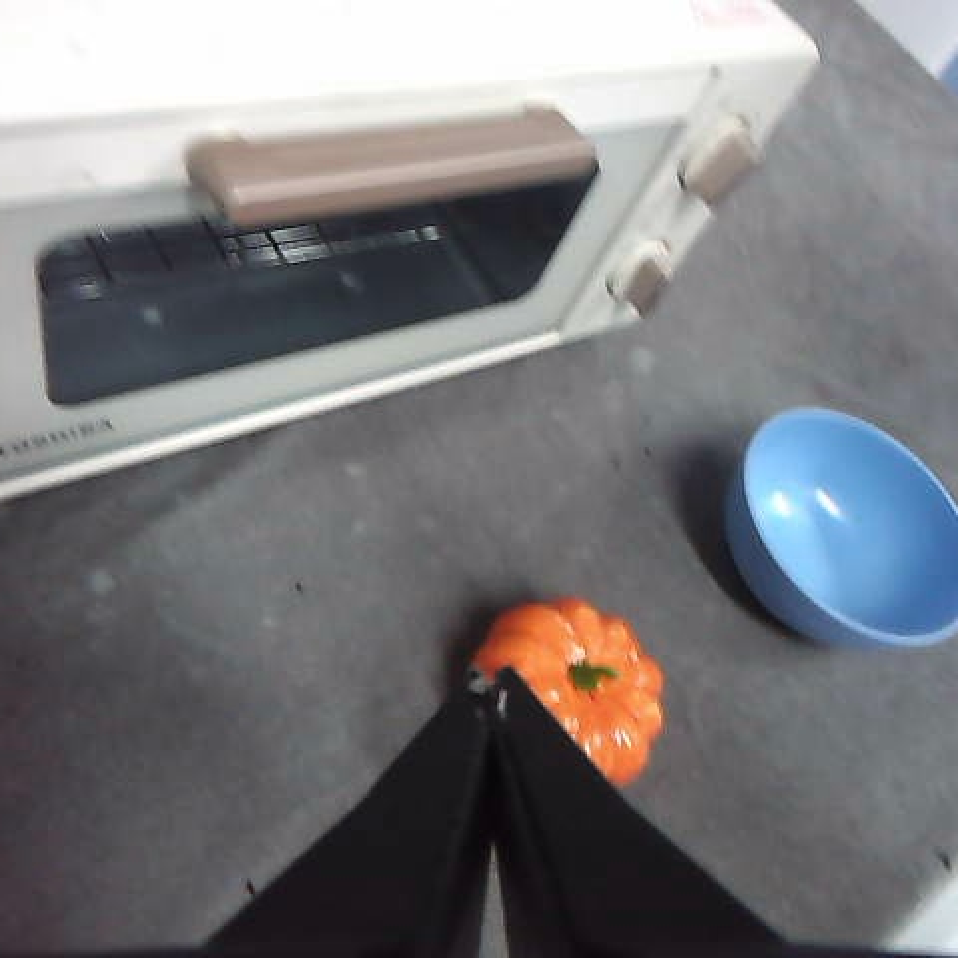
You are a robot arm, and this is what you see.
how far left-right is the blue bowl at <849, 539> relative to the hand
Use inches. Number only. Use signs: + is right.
8.0
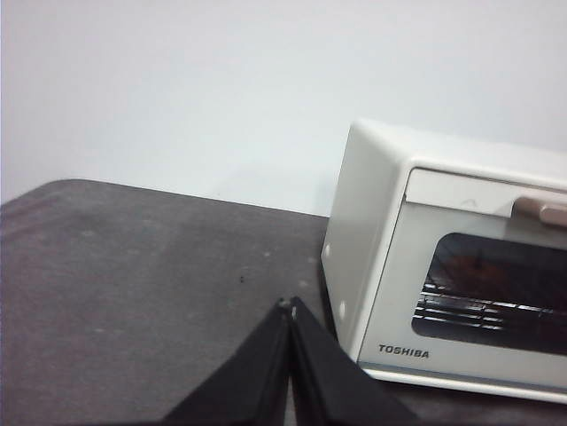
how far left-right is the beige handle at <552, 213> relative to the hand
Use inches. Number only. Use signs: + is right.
6.4
